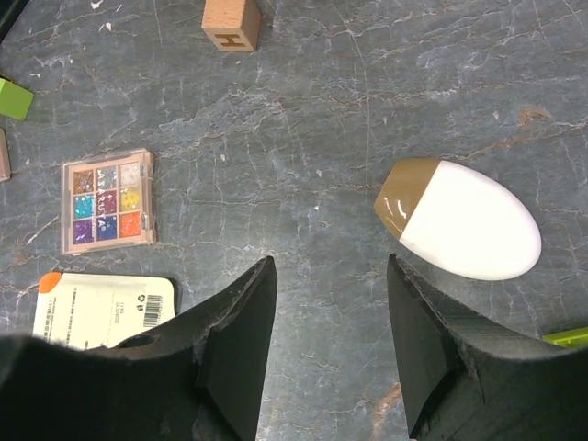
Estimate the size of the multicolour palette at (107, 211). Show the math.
Real size ≈ 6.9 cm
Endpoints: (106, 156), (109, 248)
Size in pixels = √((109 - 106)² + (248 - 156)²) = 92 px
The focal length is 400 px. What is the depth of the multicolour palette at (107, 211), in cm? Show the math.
Depth = focal length × real size / size in pixels = 400 × 6.9 / 92 = 30.0 cm
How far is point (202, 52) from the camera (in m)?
0.304
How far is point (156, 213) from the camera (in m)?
0.291
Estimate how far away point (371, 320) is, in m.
0.254
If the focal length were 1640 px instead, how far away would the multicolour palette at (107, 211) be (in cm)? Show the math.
Depth = focal length × real size / size in pixels = 1640 × 6.9 / 92 = 123.0 cm
